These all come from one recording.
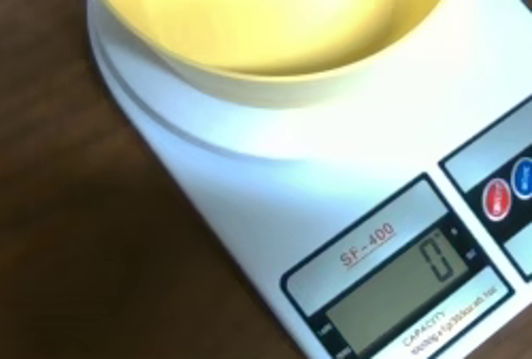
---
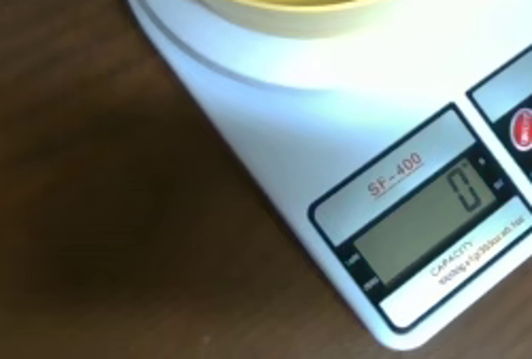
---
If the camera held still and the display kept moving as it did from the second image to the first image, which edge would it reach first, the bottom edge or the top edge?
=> The bottom edge.
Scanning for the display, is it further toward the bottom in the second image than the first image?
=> No.
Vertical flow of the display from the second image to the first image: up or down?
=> Down.
